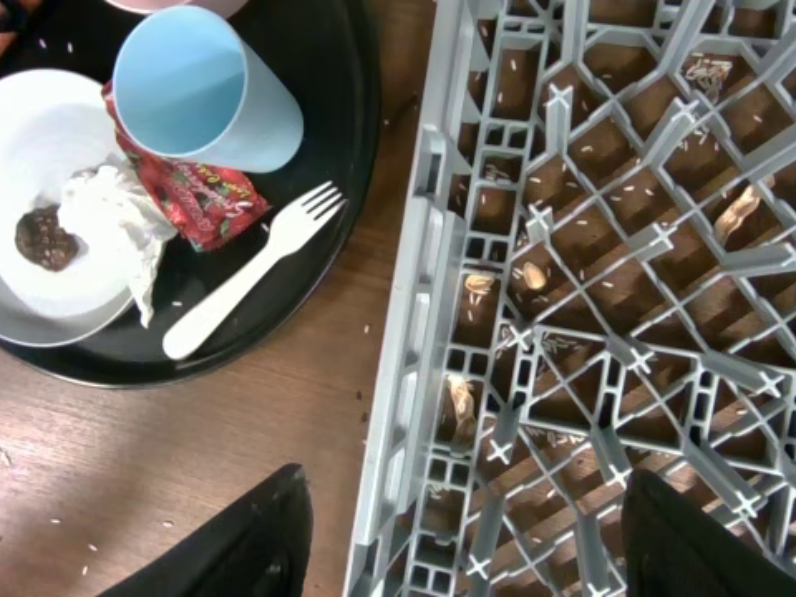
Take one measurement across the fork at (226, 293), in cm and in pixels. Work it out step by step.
Physical size ≈ 16.0 cm
Edge pixels: (166, 354), (333, 187)
Size in the image = √((333 − 166)² + (354 − 187)²) = 236 px
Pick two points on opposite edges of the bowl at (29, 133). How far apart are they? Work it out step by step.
Physical size ≈ 18.6 cm
Edge pixels: (20, 74), (36, 346)
Size in the image = √((36 − 20)² + (346 − 74)²) = 272 px
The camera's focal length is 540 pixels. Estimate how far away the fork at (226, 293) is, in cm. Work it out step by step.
Depth = focal length × physical size / size in the image = 540 × 16.0 / 236 = 36.6 cm
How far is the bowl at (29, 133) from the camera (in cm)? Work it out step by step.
Depth = focal length × physical size / size in the image = 540 × 18.6 / 272 = 36.9 cm
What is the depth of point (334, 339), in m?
0.35
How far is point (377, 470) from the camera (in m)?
0.24
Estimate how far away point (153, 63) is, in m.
0.29
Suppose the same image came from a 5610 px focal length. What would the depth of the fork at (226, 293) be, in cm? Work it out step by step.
Depth = focal length × physical size / size in the image = 5610 × 16.0 / 236 = 380.3 cm
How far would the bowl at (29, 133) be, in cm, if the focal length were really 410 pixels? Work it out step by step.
Depth = focal length × physical size / size in the image = 410 × 18.6 / 272 = 28.0 cm
